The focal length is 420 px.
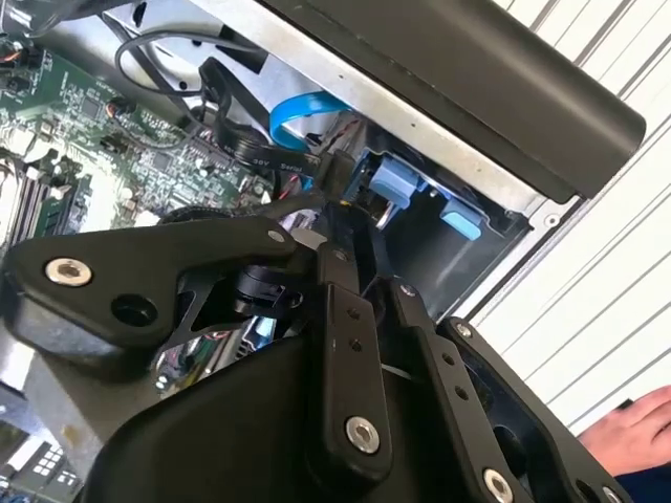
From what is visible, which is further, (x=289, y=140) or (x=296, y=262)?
(x=289, y=140)

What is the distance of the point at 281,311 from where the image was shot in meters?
0.112

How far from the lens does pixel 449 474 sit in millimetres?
69

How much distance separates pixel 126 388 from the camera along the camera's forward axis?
0.223 feet

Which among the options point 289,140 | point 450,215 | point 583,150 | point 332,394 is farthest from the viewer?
point 289,140

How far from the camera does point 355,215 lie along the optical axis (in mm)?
162

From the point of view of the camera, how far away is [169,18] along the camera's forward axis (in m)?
0.192

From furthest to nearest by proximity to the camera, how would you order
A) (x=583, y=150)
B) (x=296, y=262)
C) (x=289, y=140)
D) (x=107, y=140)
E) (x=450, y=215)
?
(x=107, y=140), (x=289, y=140), (x=450, y=215), (x=583, y=150), (x=296, y=262)

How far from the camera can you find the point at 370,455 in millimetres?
63

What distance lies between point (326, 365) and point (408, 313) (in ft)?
0.147

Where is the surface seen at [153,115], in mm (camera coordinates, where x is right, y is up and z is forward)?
(-128, 96, 294)

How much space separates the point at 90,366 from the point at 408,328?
2.78 inches

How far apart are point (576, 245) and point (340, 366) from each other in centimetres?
32.0

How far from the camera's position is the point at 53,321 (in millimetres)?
63

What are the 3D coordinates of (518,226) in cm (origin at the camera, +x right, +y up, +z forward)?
(7.0, 0.9, 15.8)

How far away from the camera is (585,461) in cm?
8.7

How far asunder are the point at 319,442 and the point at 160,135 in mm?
289

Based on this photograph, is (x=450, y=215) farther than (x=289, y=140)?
No

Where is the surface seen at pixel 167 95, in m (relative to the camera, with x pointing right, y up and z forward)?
(-0.117, 0.108, 0.290)

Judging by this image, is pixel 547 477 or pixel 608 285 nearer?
pixel 547 477

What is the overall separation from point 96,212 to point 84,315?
12.20 inches

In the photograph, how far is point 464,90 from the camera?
0.430 feet
